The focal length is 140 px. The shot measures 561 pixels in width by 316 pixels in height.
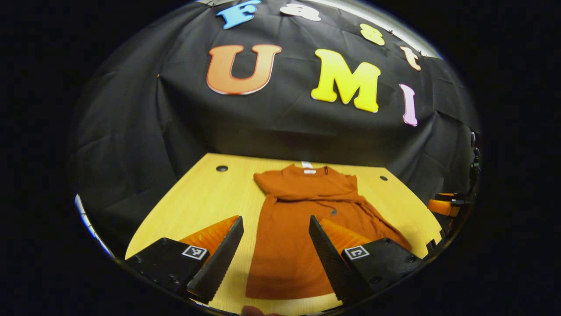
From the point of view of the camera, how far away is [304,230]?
1.009 ft

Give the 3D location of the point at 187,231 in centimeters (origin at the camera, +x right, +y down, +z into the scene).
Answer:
(-22.6, 19.6, 25.0)

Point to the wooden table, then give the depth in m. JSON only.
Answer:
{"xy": [197, 197], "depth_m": 0.374}

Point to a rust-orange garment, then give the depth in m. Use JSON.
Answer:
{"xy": [302, 237], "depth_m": 0.285}

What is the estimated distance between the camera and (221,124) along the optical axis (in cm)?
56.1

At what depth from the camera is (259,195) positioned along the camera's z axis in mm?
435

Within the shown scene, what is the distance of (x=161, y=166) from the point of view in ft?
1.763

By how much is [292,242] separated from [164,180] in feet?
2.331

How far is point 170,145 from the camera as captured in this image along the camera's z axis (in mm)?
567

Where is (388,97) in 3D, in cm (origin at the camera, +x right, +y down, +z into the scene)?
(55.8, -36.6, 46.9)

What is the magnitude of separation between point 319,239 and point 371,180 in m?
0.663

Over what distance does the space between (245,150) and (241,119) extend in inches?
6.96

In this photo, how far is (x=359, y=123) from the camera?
54.5 cm

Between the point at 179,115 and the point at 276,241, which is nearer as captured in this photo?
the point at 276,241

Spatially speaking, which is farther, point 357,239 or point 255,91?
point 255,91

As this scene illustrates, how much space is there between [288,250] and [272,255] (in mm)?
38

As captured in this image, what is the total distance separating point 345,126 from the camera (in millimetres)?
558

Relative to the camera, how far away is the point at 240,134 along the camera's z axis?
1.949 feet

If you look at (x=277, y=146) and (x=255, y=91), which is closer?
(x=255, y=91)
